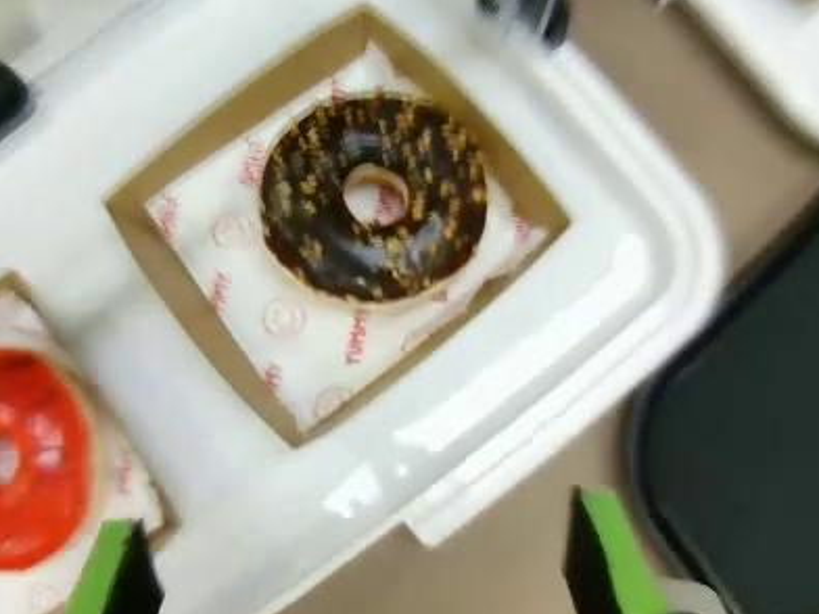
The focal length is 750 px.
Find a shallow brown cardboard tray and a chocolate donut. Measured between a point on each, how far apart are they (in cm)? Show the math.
Shallow brown cardboard tray: at (362, 28), depth ≈ 31.5 cm
Chocolate donut: at (389, 138), depth ≈ 29.2 cm
Difference across the image ≈ 5.7 cm
Depth difference = 31.5 - 29.2 = 2.3 cm
Straight-line distance = sqrt(difference across the image^2 + depth difference^2) = sqrt(5.7^2 + 2.3^2) = 6.1 cm
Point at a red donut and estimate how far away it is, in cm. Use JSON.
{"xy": [9, 399], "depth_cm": 28.9}
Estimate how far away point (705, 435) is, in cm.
29.9
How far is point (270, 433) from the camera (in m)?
0.314
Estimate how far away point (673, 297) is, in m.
0.289
